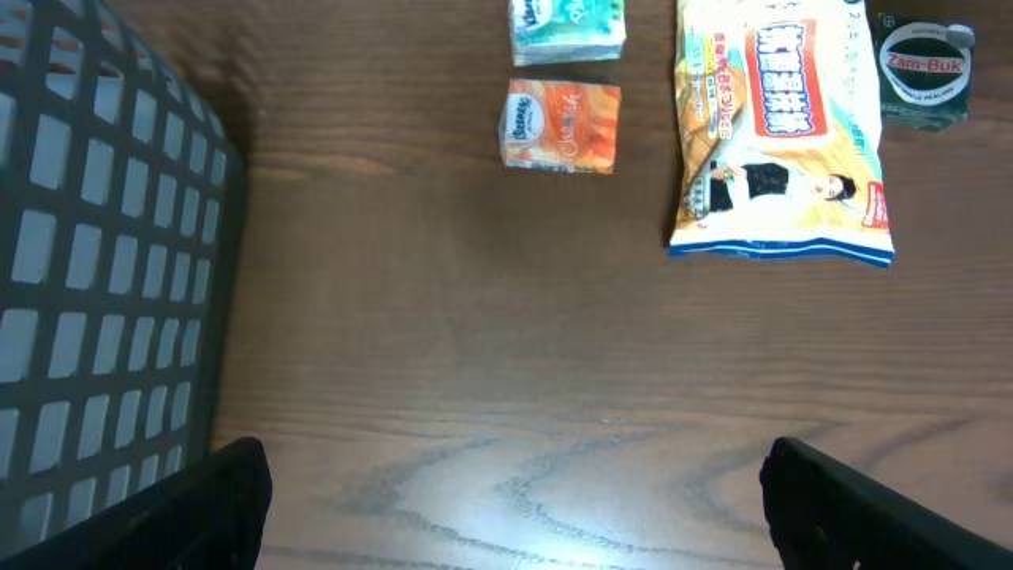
What does the orange Kleenex pack at [561, 113] measure across? (in inches) Answer: 2.9 in
How far back from the lens is the small dark green packet at [923, 48]? (in inches) Answer: 12.7 in
How far off is the mint-green packet at [564, 30] from whoever took this picture? (in inches) Answer: 13.0 in
